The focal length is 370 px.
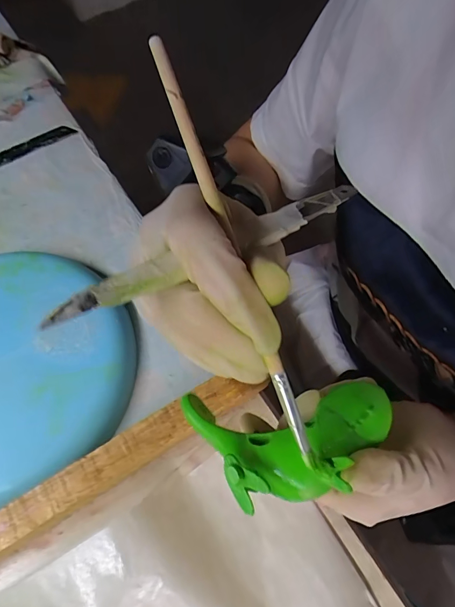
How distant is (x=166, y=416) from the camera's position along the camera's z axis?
8.54 inches

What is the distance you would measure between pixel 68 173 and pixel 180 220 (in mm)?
282

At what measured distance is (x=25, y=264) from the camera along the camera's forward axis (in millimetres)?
287

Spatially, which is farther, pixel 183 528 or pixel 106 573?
pixel 183 528

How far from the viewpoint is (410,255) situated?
9.39 inches

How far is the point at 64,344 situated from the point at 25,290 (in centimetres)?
5.7

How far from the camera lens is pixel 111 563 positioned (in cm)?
19.3

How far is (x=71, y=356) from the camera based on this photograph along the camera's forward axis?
0.840ft

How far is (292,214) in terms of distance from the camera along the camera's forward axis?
164 mm

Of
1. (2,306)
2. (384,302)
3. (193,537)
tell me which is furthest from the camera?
(2,306)

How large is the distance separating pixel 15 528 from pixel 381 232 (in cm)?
27.5

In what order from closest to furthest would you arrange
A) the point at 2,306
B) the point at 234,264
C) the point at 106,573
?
the point at 234,264
the point at 106,573
the point at 2,306

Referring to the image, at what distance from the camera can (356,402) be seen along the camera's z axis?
176mm

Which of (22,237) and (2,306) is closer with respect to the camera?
(2,306)

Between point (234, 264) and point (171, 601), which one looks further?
point (171, 601)

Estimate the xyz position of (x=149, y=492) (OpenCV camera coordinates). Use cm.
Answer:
(-5.0, 12.1, 23.4)

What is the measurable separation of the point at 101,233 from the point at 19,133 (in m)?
0.152

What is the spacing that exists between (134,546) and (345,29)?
1.024 feet

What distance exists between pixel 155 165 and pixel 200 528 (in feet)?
0.711

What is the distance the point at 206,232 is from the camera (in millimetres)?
120

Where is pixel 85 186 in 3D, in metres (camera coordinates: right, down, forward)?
(-0.132, -0.108, 0.340)

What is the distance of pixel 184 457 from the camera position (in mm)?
243

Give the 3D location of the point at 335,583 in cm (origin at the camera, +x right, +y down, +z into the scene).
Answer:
(6.1, 15.6, 20.4)
